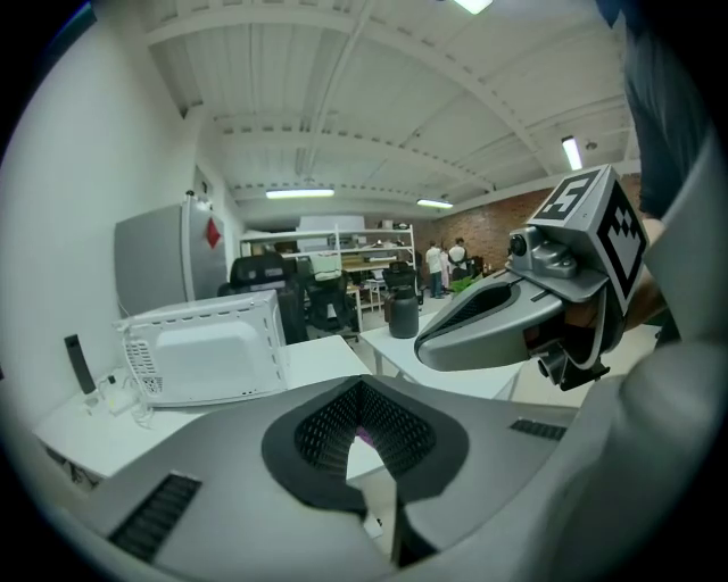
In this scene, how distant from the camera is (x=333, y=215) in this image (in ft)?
14.11

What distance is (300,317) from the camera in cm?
103.5

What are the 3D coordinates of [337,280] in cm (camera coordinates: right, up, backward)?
(-28.4, 9.3, -198.6)

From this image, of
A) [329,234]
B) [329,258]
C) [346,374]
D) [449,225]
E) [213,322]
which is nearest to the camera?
[213,322]

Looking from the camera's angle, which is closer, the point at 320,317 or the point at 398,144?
the point at 320,317

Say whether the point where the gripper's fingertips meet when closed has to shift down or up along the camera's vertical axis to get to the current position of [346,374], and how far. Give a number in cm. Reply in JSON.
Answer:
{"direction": "down", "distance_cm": 20.5}

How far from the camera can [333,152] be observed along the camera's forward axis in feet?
7.56

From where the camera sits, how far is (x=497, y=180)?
3.13 m

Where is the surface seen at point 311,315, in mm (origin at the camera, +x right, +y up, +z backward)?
(-616, -335, -2038)

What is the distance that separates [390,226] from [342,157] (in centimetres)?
194.3

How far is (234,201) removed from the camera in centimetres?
282.7

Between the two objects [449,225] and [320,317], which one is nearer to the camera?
[320,317]

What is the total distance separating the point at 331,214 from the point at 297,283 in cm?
366.2

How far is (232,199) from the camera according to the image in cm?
268.8

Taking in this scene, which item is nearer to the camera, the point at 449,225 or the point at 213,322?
the point at 213,322

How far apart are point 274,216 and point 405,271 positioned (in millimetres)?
3244

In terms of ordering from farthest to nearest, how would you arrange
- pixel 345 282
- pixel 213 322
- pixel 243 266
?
pixel 345 282
pixel 243 266
pixel 213 322

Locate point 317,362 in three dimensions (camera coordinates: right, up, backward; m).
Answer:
(-0.151, -0.256, -0.557)

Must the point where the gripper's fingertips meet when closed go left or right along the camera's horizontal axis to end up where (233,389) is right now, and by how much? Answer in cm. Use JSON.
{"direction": "left", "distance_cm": 31.2}

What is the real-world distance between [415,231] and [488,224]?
2.13m

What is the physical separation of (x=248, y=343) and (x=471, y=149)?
147.79 inches

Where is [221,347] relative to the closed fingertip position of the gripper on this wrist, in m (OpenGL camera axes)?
(-0.301, -0.071, -0.180)

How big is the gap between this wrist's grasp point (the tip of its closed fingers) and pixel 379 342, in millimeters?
619

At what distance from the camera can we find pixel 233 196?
8.859 ft

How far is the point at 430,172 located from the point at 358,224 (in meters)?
2.22

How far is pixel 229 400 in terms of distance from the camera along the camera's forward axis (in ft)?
1.05

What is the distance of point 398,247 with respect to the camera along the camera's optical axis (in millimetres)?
4101
